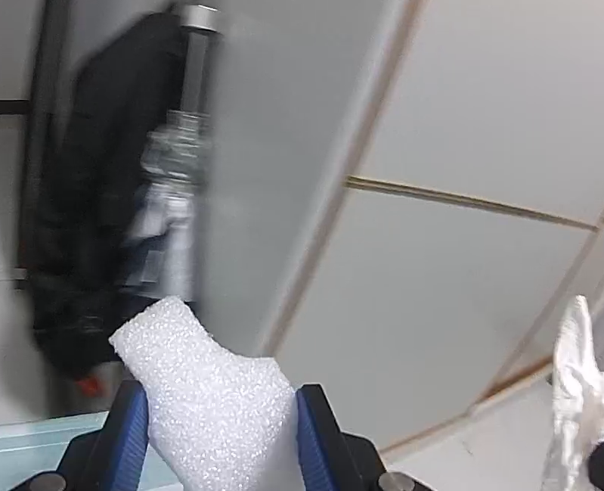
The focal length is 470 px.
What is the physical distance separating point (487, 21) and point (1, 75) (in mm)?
2310

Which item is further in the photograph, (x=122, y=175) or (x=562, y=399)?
(x=122, y=175)

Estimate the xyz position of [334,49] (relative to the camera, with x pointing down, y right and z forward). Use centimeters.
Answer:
(-14.2, 2.8, 31.7)

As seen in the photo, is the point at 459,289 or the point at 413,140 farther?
the point at 459,289

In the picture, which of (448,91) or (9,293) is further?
(9,293)

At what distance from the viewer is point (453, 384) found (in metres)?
0.811

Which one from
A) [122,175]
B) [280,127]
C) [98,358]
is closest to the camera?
[280,127]

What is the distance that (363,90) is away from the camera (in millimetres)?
305

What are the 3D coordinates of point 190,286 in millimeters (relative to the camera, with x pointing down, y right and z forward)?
(41, -111, 453)

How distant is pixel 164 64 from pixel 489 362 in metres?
0.802

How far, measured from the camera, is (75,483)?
0.209 feet

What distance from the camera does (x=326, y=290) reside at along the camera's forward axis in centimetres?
41.1

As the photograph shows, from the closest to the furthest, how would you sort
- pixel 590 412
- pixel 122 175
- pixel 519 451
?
1. pixel 590 412
2. pixel 122 175
3. pixel 519 451

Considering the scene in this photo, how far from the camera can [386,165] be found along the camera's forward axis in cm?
36.2

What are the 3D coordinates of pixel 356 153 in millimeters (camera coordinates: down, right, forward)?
(-67, 41, 335)

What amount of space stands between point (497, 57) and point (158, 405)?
1.285 feet

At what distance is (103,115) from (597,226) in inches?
36.36

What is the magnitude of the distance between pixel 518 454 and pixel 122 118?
4.093 ft

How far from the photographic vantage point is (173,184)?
43.5 centimetres

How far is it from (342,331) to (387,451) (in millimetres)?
505

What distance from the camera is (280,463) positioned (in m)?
0.101

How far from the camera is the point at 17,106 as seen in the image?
1.942 meters

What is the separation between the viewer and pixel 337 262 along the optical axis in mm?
397
